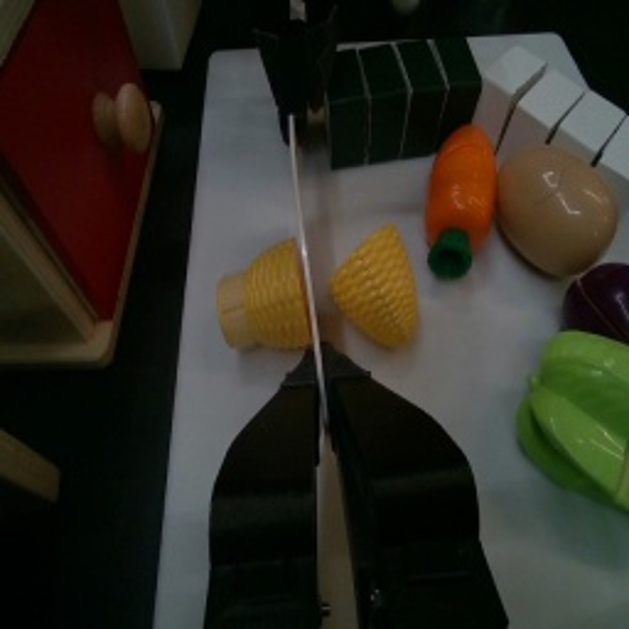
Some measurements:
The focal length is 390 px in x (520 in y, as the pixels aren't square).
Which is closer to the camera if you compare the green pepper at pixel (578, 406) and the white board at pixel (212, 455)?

the green pepper

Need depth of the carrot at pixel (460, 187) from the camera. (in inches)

around 8.0 inches

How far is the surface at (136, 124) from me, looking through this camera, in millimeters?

around 190 millimeters

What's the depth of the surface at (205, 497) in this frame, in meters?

around 0.170 meters

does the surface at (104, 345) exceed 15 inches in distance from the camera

no

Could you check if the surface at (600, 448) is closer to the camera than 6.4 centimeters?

no

